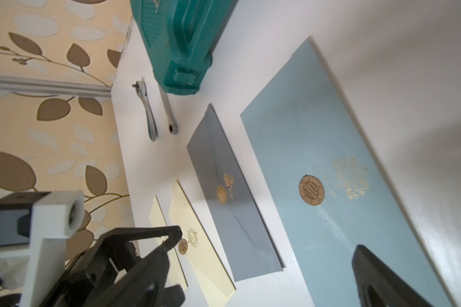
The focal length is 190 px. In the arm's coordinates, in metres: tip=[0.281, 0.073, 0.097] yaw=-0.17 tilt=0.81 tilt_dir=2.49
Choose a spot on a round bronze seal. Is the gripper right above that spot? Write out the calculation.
Round bronze seal: at (310, 186)
Where the gripper would land: (332, 204)
Error right in the picture ≈ -0.020 m
Error up in the picture ≈ 0.011 m
Picture right, in the arm's axes = (cos(yaw), sin(yaw)) = (cos(-0.17), sin(-0.17)) = (0.986, -0.169)
Picture up, in the arm's axes = (-sin(yaw), cos(yaw)) = (0.169, 0.986)
Move = error right * picture right + error up * picture up = -0.020 * (0.986, -0.169) + 0.011 * (0.169, 0.986) = (-0.018, 0.014) m
Goal = tip + move = (0.281, 0.073) + (-0.018, 0.014) = (0.263, 0.087) m
Distance to move = sqrt((-0.018)^2 + 0.014^2) = 0.023 m
Lined up (within 0.02 m)? 0.023 >= 0.02, so no
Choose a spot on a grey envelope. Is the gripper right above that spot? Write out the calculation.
Grey envelope: at (250, 253)
Where the gripper would land: (332, 204)
Error right in the picture ≈ -0.102 m
Error up in the picture ≈ -0.092 m
Picture right, in the arm's axes = (cos(yaw), sin(yaw)) = (cos(-0.17), sin(-0.17)) = (0.986, -0.169)
Picture up, in the arm's axes = (-sin(yaw), cos(yaw)) = (0.169, 0.986)
Move = error right * picture right + error up * picture up = -0.102 * (0.986, -0.169) + (-0.092) * (0.169, 0.986) = (-0.116, -0.073) m
Goal = tip + move = (0.281, 0.073) + (-0.116, -0.073) = (0.165, 0.000) m
Distance to move = sqrt((-0.116)^2 + (-0.073)^2) = 0.137 m
Lined up (within 0.02 m)? 0.137 >= 0.02, so no
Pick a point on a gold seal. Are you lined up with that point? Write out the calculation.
Gold seal: at (220, 191)
Where the gripper would land: (332, 204)
Error right in the picture ≈ -0.165 m
Error up in the picture ≈ -0.028 m (measured parallel to the ground, though from here the point appears above the landing spot)
Picture right, in the arm's axes = (cos(yaw), sin(yaw)) = (cos(-0.17), sin(-0.17)) = (0.986, -0.169)
Picture up, in the arm's axes = (-sin(yaw), cos(yaw)) = (0.169, 0.986)
Move = error right * picture right + error up * picture up = -0.165 * (0.986, -0.169) + (-0.028) * (0.169, 0.986) = (-0.167, 0.000) m
Goal = tip + move = (0.281, 0.073) + (-0.167, 0.000) = (0.114, 0.073) m
Distance to move = sqrt((-0.167)^2 + 0.000^2) = 0.167 m
Lined up (within 0.02 m)? 0.167 >= 0.02, so no
